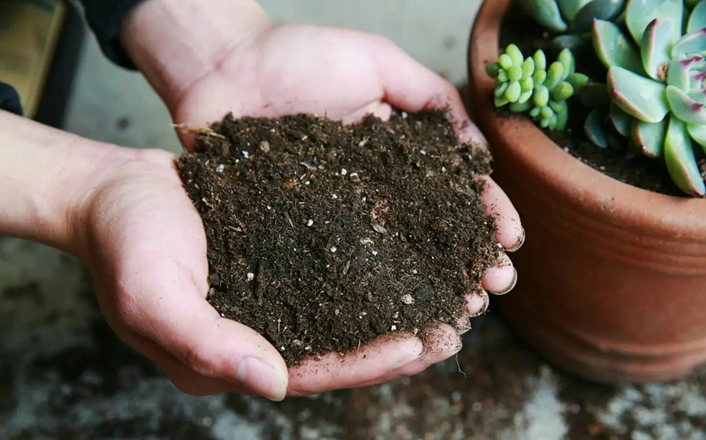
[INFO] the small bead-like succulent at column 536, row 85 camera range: 37.4 cm
